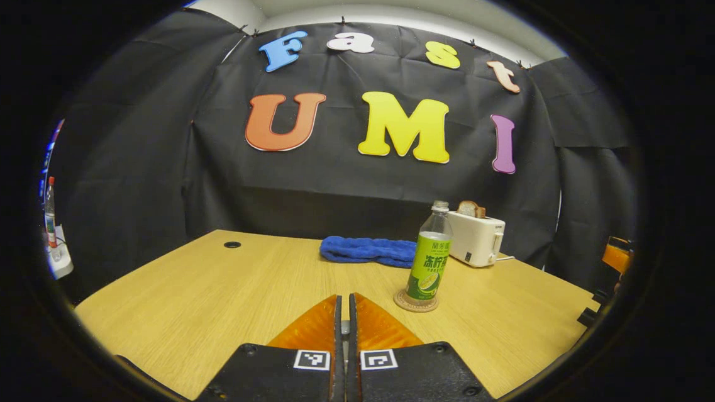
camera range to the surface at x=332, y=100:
68 cm
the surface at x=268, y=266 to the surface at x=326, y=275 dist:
13 cm
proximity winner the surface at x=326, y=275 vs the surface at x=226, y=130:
the surface at x=326, y=275
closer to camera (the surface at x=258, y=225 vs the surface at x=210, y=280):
the surface at x=210, y=280
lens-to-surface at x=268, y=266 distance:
39 cm
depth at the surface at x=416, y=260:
30 cm
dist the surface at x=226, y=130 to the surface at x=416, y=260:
80 cm
